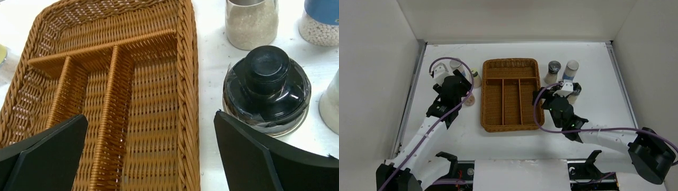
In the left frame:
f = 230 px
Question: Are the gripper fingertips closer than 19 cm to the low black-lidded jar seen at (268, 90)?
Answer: Yes

